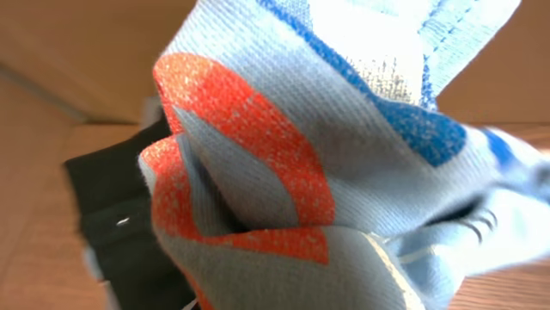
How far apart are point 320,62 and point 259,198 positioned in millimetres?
40

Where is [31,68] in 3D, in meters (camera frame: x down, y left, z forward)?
(-0.101, 0.282, 0.318)

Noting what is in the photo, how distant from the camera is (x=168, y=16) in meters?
0.23

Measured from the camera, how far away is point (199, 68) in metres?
0.07

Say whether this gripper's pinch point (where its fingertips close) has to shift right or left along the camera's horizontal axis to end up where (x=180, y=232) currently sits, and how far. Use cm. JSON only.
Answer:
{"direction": "left", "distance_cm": 2.6}

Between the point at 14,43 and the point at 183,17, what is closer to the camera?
the point at 183,17

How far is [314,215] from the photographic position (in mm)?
77

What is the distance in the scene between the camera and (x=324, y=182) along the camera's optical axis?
7.5cm

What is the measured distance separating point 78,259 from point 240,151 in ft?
1.25

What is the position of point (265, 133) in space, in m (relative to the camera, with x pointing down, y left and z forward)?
(-0.006, 0.003, 0.073)

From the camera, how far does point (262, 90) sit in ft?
0.24

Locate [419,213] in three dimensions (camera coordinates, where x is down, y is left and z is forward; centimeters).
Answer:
(1.6, -4.1, 7.9)

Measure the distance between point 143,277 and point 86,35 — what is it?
0.731 feet

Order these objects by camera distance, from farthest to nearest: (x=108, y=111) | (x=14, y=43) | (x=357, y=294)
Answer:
(x=108, y=111), (x=14, y=43), (x=357, y=294)

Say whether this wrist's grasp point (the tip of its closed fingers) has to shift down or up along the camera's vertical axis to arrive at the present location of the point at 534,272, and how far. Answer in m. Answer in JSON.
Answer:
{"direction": "down", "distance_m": 0.081}

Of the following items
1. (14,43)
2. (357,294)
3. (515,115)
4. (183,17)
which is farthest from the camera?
(515,115)

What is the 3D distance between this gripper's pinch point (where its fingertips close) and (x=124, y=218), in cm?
19.5

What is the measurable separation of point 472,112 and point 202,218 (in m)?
0.34

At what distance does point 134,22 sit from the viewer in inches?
9.31

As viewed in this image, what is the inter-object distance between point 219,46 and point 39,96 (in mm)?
440

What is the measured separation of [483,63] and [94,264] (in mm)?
383

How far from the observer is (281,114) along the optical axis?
72 millimetres

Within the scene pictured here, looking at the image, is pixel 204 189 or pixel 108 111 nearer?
pixel 204 189

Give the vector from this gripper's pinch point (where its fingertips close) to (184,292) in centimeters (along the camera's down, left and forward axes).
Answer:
(7.2, 7.0, 12.0)

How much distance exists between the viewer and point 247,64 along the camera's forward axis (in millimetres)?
72

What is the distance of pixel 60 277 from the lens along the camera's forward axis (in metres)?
0.34
